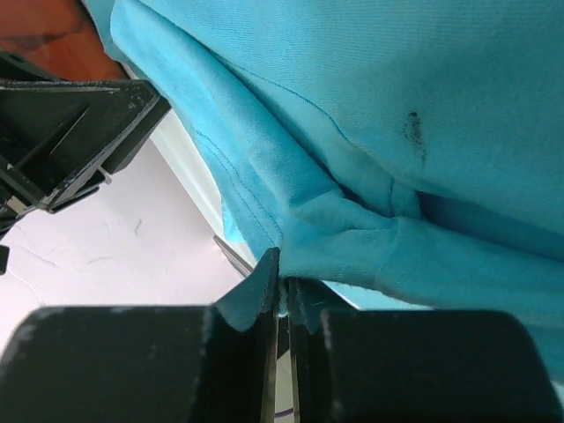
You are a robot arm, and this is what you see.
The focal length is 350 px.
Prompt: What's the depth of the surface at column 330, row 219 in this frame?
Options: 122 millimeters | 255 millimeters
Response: 122 millimeters

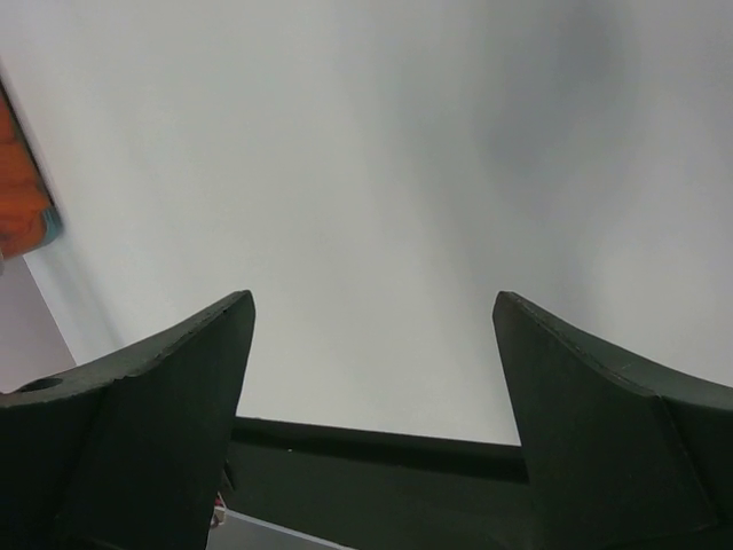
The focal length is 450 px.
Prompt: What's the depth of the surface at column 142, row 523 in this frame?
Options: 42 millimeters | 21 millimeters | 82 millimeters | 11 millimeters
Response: 82 millimeters

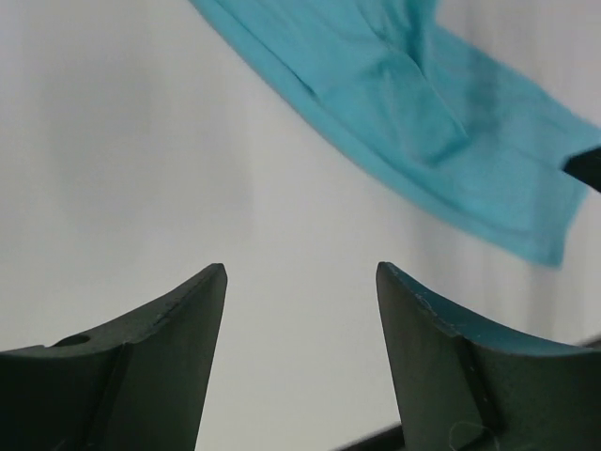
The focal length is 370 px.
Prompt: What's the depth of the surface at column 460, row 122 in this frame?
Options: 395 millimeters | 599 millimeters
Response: 395 millimeters

